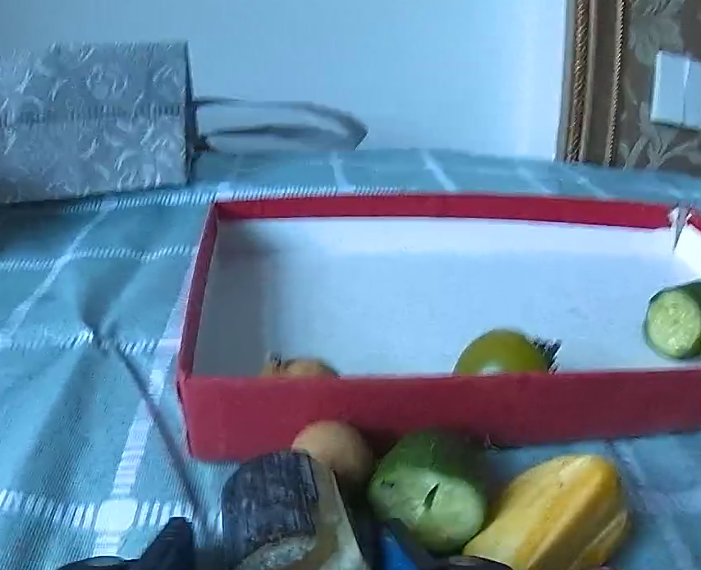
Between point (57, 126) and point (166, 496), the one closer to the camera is point (166, 496).
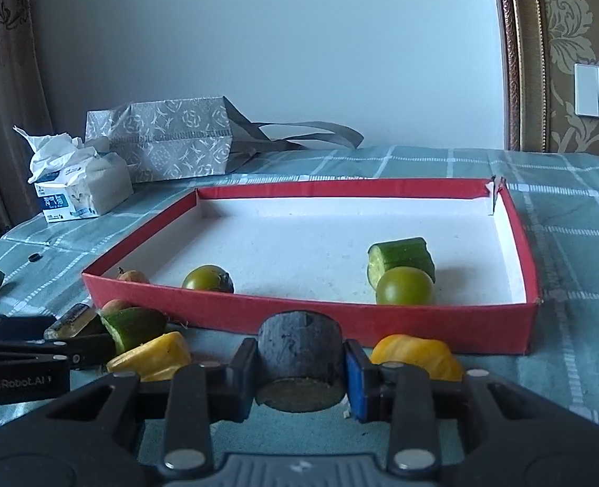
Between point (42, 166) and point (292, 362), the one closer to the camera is point (292, 362).
